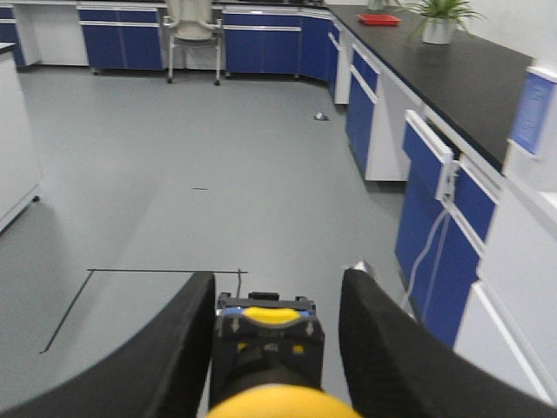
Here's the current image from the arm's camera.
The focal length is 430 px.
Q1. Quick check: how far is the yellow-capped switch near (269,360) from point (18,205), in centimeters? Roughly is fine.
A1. Around 234 centimeters.

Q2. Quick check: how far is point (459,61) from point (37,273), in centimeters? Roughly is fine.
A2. Around 196 centimeters.

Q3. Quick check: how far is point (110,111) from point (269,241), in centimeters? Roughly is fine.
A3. Around 228 centimeters.

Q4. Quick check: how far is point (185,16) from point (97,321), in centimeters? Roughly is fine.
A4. Around 344 centimeters.

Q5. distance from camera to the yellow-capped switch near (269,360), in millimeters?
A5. Estimated at 104 millimeters.

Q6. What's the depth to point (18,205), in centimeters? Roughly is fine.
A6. It's roughly 209 centimeters from the lens.

